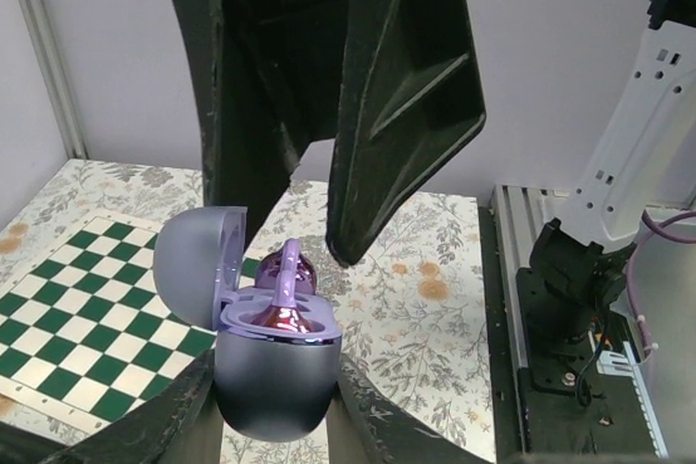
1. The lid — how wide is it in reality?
0.7 inches
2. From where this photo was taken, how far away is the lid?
4.3 inches
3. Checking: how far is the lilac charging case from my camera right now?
4.2 inches
